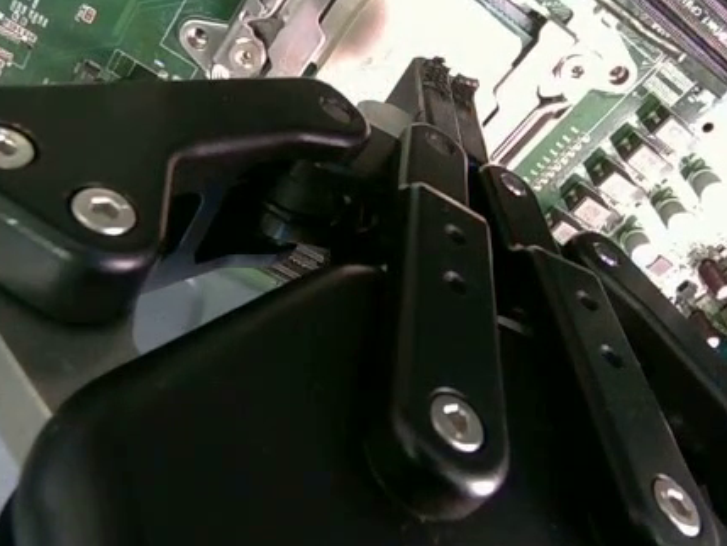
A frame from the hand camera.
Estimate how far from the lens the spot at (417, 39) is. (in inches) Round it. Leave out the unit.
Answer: 6
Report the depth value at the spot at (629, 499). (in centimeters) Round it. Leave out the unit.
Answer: 7
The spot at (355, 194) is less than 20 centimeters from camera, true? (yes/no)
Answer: yes
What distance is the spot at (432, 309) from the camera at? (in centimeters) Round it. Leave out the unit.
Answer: 8
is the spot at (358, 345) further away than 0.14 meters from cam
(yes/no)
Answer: no
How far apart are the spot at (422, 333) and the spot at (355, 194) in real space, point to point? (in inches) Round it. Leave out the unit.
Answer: 2
